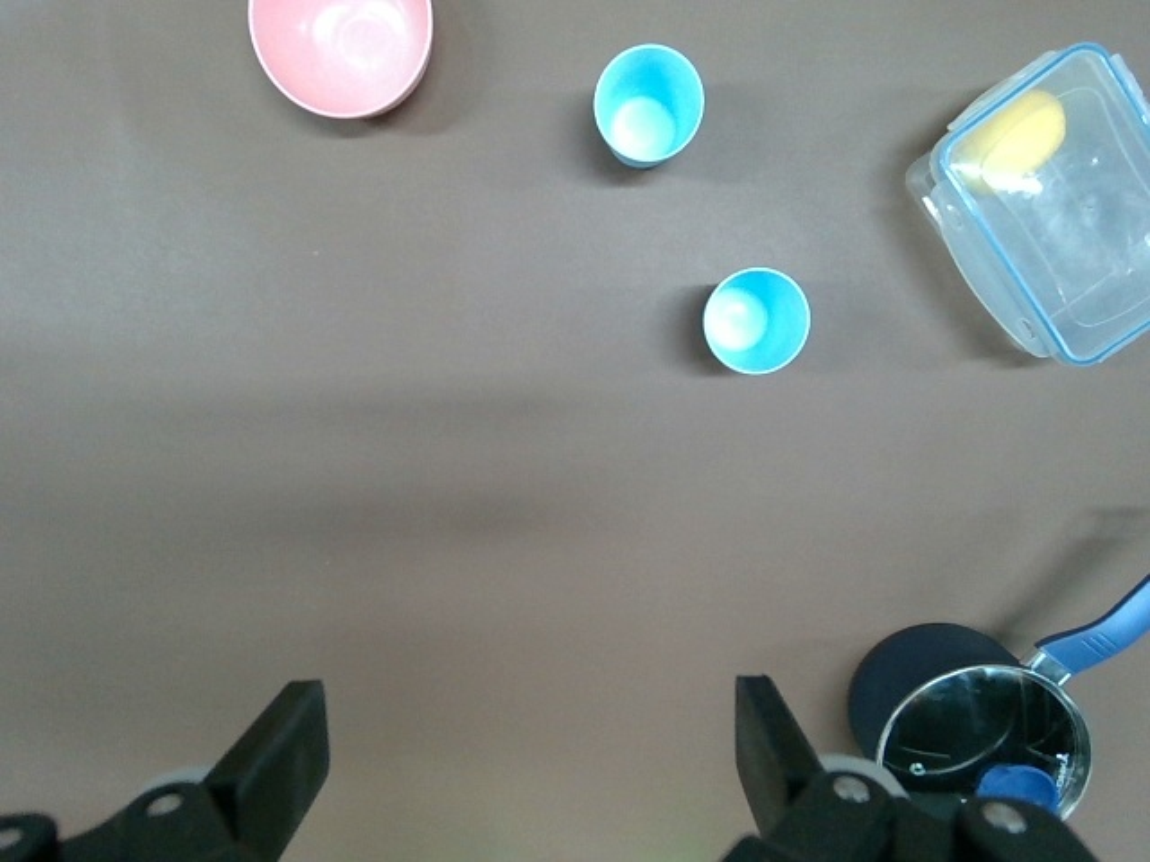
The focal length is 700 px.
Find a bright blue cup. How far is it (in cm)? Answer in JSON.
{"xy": [649, 90], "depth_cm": 54.7}
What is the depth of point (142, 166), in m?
0.581
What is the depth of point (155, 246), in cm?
59.2
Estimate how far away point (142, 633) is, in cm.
65.4
